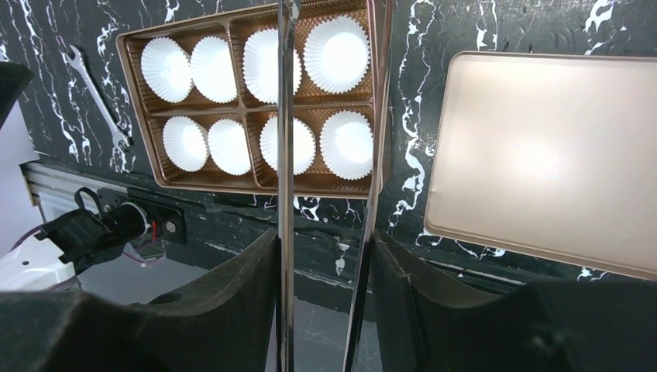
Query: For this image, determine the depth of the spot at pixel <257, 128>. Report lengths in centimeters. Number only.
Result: 40.3
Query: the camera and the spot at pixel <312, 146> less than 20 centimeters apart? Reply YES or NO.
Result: NO.
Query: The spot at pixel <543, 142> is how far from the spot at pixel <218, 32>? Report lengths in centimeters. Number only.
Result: 36.7
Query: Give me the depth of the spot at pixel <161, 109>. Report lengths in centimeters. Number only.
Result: 44.8
